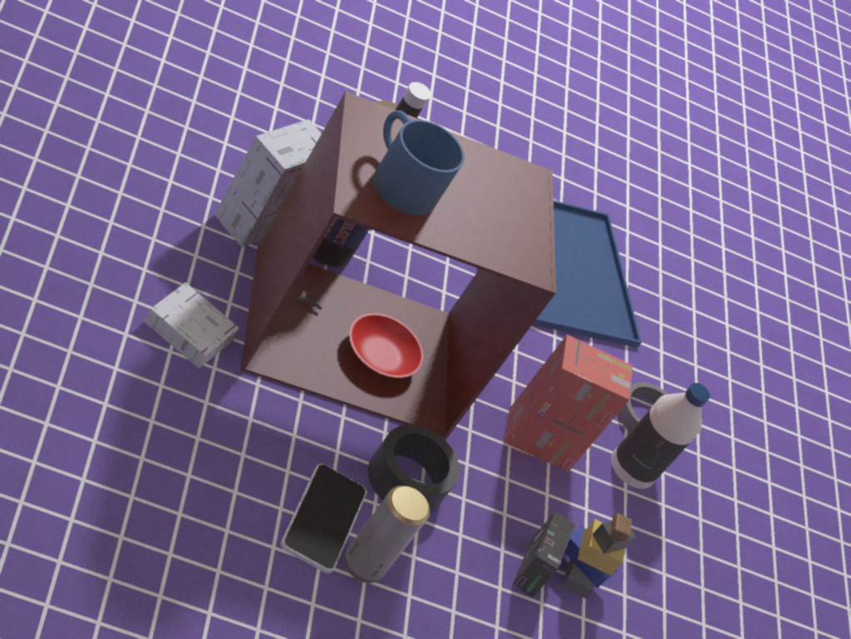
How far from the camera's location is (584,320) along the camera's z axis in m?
2.575

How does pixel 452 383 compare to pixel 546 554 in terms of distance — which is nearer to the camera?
pixel 546 554

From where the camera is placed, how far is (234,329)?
2227mm

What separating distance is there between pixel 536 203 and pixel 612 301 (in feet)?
1.521

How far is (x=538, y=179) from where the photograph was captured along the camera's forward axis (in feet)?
7.340

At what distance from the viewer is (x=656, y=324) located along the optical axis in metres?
2.648

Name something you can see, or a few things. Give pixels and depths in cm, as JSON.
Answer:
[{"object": "mug", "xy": [416, 165], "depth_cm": 203.3}, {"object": "phone", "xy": [324, 518], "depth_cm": 211.9}]

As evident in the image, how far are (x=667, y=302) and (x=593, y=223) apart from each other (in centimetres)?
16.8

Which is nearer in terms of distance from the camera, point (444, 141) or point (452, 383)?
point (444, 141)

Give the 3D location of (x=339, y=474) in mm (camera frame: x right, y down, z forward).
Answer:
(-105, 189, 2174)

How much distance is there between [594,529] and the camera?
2.207 meters

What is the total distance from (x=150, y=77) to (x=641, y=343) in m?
0.797

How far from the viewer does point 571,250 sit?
104.98 inches

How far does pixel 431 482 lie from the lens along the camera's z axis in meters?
2.245

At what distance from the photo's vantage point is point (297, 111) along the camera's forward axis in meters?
2.597

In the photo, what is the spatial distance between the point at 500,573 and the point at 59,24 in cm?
98.9

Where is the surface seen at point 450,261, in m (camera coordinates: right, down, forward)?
(0.035, -0.082, 2.532)

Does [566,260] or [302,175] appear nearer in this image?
[302,175]
